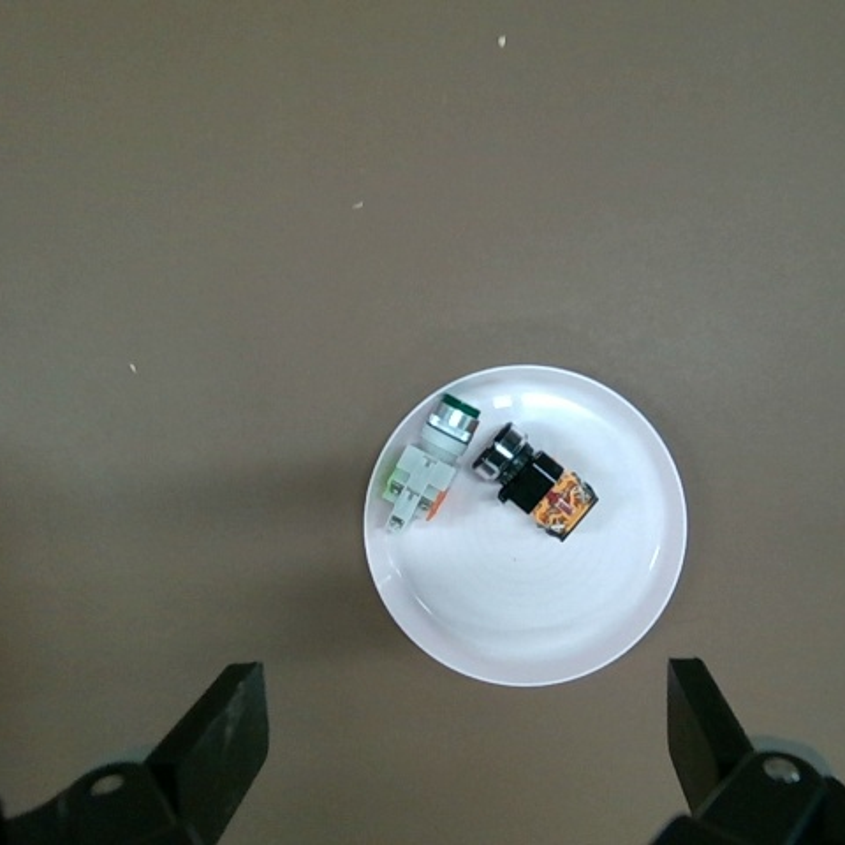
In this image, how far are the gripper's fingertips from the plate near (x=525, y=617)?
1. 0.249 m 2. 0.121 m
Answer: 1.
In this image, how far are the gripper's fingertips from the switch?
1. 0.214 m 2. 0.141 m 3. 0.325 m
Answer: 1.
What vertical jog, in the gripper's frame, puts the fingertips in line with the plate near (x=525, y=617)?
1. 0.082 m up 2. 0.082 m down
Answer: 2.
